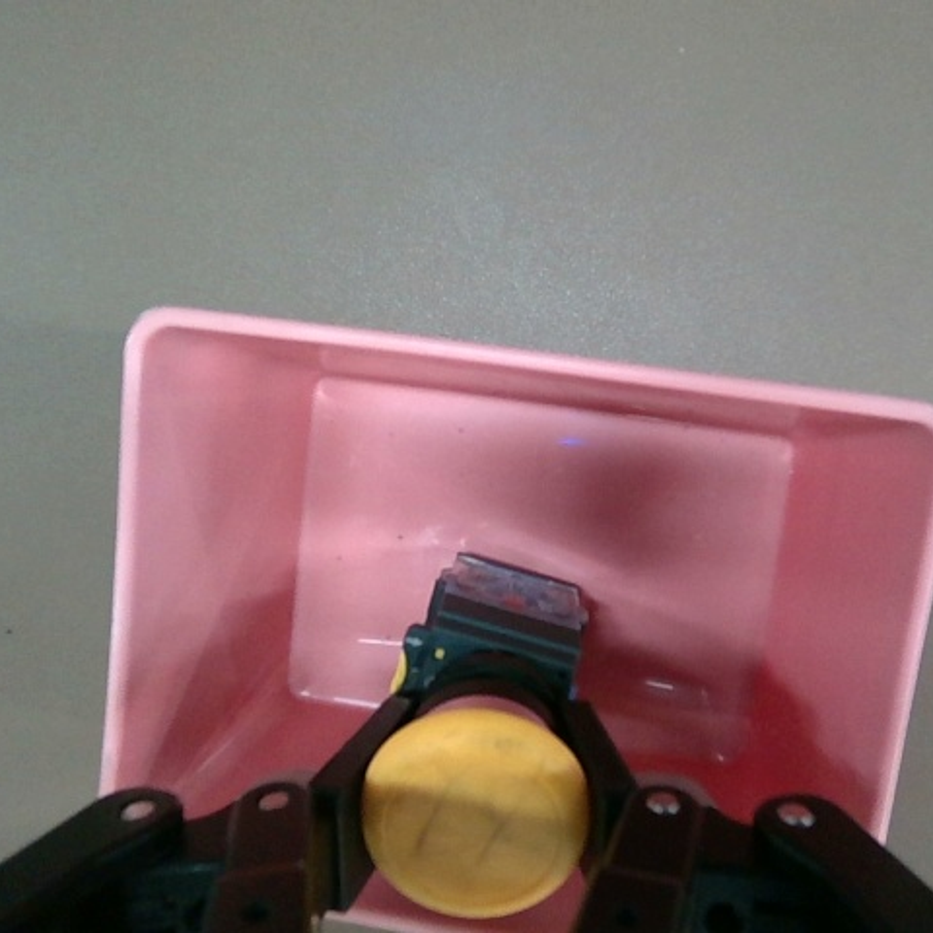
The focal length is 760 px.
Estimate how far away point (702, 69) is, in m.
0.19
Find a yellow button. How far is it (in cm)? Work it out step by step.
Position in the image: (473, 792)
Opposite edges: (362, 813), (587, 813)
Size in pixels = 587 - 362 = 225 px
Physical size ≈ 3.6 cm
Distance from the camera = focal length * physical size / size in pixels = 760 * 3.6 / 225 = 12.2 cm
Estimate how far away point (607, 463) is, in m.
0.20
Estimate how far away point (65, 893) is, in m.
0.09
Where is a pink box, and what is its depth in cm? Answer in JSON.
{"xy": [751, 529], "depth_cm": 19.6}
